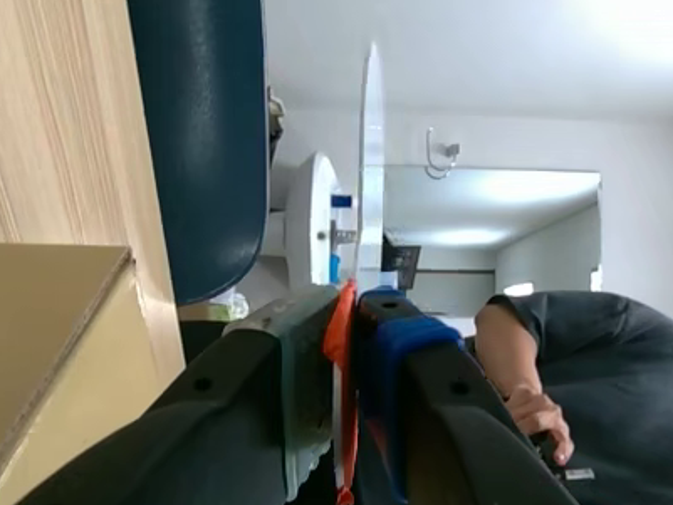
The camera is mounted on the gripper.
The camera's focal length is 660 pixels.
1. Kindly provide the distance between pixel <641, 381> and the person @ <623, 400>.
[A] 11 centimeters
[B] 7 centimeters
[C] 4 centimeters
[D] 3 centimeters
C
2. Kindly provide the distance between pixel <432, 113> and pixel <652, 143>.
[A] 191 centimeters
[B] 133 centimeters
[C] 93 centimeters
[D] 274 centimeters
C
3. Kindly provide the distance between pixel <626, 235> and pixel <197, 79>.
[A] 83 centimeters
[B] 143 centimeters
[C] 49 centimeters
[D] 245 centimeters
D
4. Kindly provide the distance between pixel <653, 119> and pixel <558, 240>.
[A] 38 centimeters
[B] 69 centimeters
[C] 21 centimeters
B
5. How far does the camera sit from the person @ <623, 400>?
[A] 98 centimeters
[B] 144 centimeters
A
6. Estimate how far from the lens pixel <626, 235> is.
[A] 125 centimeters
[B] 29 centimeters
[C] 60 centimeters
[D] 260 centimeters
D
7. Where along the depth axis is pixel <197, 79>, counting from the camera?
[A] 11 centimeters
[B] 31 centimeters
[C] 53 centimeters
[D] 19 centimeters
C
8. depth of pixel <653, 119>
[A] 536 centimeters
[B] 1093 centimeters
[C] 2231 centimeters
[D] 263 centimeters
D
